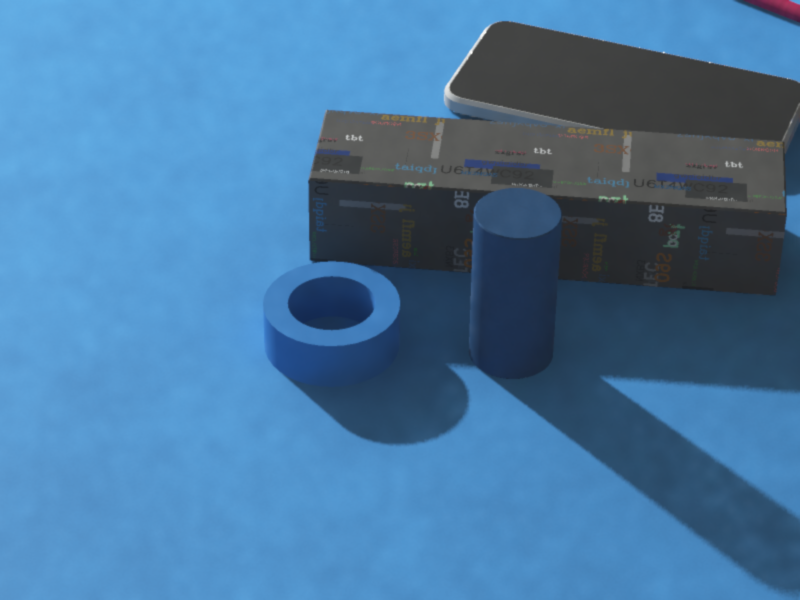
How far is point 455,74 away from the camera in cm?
98.8

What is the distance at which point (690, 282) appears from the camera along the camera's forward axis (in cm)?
88.1

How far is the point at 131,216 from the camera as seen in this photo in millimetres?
917

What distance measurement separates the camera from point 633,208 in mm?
863

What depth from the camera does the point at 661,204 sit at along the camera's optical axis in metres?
0.861

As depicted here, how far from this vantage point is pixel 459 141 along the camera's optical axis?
89.1 centimetres

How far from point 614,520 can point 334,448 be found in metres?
0.102

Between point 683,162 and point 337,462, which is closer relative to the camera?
point 337,462

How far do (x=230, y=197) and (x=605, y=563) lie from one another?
247mm

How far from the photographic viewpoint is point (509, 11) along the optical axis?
1044 mm

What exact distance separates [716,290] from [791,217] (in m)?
0.061

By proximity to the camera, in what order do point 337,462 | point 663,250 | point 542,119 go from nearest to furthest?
point 337,462 < point 663,250 < point 542,119

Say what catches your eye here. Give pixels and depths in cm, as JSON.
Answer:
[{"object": "phone", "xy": [616, 87], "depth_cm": 98.0}, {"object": "box", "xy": [596, 181], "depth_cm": 87.1}]

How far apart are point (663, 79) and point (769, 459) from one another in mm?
233

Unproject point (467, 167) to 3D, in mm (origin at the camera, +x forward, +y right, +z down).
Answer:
(878, 26, -50)

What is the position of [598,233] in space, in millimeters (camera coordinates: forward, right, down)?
(871, 75, -25)

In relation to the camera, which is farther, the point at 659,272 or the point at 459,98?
the point at 459,98

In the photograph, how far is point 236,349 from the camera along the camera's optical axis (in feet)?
2.796
